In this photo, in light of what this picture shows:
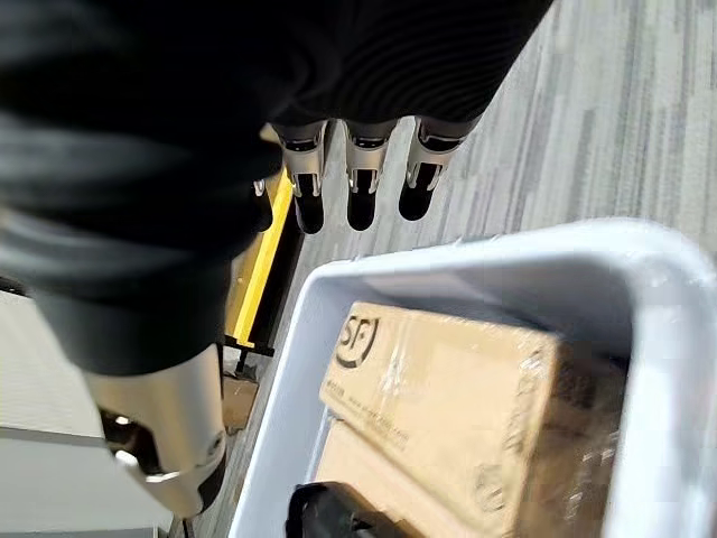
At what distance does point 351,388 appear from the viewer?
389 millimetres

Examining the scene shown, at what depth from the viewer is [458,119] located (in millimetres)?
95

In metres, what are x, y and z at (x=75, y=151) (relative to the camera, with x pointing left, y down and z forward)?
(0.035, -0.018, 0.047)

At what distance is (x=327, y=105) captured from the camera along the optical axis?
82 millimetres

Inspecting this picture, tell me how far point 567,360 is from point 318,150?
0.636 ft

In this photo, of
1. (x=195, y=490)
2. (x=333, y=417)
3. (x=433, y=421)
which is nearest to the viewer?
(x=195, y=490)

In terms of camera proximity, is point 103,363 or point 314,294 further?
point 314,294

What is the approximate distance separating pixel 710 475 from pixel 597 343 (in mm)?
129

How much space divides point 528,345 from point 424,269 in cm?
9.1

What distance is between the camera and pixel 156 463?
0.262 feet

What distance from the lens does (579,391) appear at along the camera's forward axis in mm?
222

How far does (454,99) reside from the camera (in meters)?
0.086

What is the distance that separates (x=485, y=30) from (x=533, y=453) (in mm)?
226

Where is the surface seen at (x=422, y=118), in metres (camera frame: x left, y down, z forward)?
(-0.026, -0.055, 0.117)

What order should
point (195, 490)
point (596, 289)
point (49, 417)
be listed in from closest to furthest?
point (195, 490)
point (596, 289)
point (49, 417)

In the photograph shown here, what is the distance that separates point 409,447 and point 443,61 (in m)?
0.286

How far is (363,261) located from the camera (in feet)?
1.197

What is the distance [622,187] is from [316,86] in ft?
2.546

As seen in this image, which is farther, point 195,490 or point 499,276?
point 499,276

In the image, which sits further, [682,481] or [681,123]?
[681,123]

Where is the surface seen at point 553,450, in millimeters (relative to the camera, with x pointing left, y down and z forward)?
(-130, 101, 218)

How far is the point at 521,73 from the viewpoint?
35.53 inches

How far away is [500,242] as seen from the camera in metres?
0.224
